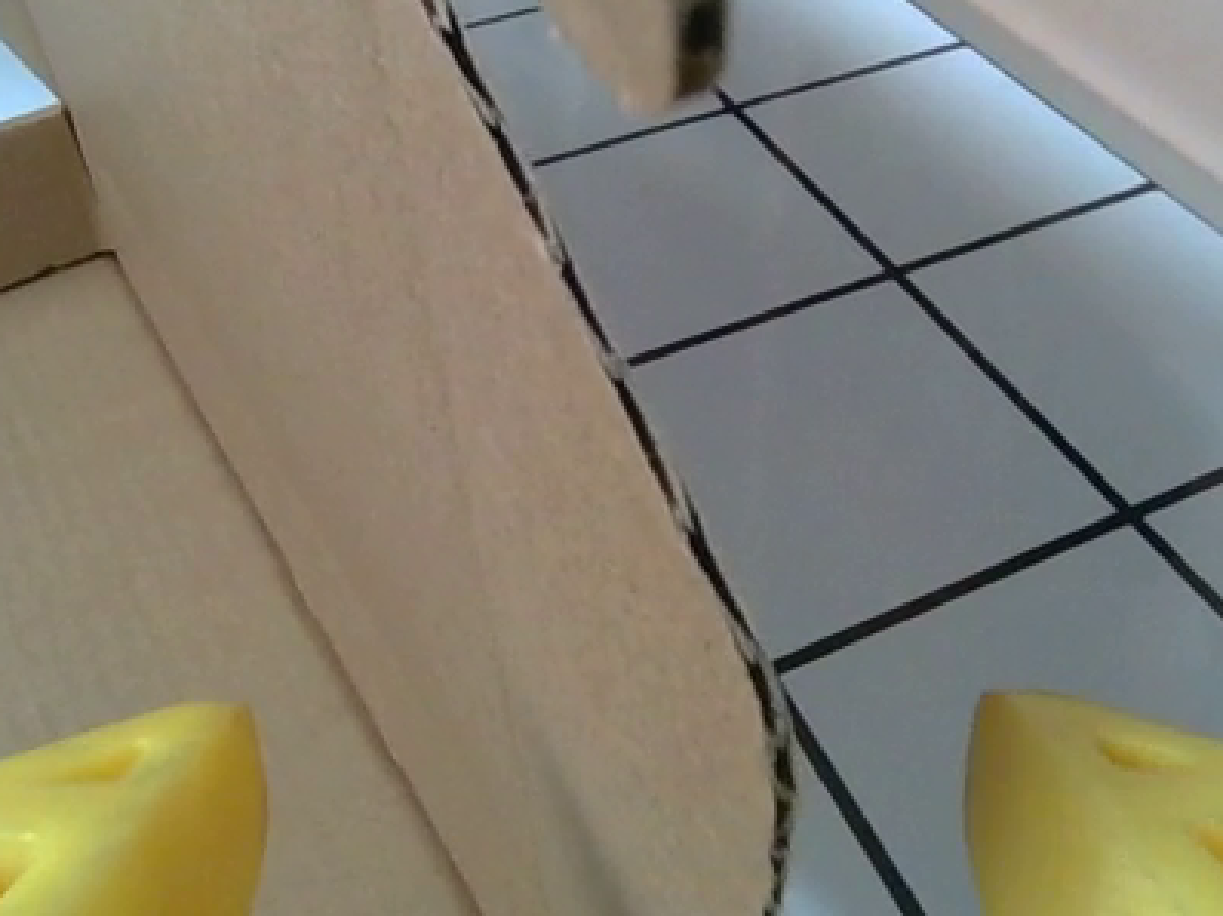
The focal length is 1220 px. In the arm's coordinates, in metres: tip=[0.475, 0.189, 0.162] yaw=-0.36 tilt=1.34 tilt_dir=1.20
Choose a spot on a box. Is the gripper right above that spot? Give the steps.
Box: pixel (29, 431)
Spot straight below the gripper: (613, 762)
Error right in the image: about -0.152 m
Error up in the image: about 0.181 m
Image right, in the arm's axes = (cos(yaw), sin(yaw)) = (cos(-0.36), sin(-0.36)) = (0.936, -0.352)
Image up, in the arm's axes = (-sin(yaw), cos(yaw)) = (0.352, 0.936)
Move = error right * image right + error up * image up = -0.152 * (0.936, -0.352) + 0.181 * (0.352, 0.936) = (-0.079, 0.223) m
Goal = tip + move = (0.475, 0.189) + (-0.079, 0.223) = (0.396, 0.412) m
Distance to move = sqrt((-0.079)^2 + 0.223^2) = 0.237 m
Lined up (within 0.02 m)? 0.237 >= 0.02, so no
